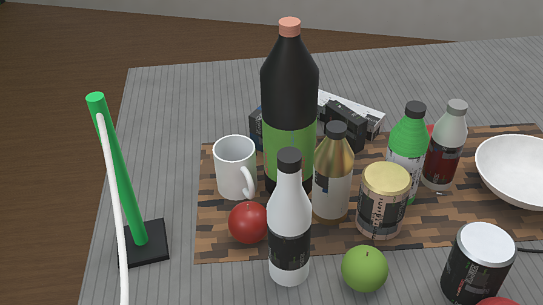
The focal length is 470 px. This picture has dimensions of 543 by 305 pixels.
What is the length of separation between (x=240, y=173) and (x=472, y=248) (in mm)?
366

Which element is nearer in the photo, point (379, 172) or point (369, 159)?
point (379, 172)

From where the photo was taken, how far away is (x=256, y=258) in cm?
72.6

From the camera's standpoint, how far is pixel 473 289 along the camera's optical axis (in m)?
0.62

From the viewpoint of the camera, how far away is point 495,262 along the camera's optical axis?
58.2cm

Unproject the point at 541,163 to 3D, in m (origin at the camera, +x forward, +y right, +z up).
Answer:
(0.846, 0.485, -0.020)

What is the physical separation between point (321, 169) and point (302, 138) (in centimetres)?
6.1

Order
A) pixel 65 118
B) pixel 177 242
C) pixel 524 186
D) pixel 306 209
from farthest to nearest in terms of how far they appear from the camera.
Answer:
1. pixel 65 118
2. pixel 524 186
3. pixel 177 242
4. pixel 306 209

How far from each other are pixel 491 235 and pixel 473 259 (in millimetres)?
50

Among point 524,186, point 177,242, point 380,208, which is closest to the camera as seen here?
point 380,208

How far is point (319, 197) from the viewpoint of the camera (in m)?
0.74

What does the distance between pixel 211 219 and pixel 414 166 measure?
34.1 cm

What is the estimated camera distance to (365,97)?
1.05 meters

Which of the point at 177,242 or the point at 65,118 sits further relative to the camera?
the point at 65,118

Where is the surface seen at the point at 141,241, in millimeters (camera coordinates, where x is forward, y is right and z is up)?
(727, -201, -137)

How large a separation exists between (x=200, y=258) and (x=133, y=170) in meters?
0.25

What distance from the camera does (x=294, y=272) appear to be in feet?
2.18

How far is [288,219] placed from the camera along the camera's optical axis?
23.32 inches

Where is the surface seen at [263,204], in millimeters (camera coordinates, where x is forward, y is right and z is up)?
(810, -13, -89)

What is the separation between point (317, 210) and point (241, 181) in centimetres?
13.5

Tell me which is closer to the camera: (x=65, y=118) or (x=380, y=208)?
(x=380, y=208)

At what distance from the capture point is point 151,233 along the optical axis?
750 mm

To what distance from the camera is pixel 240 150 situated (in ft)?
2.73
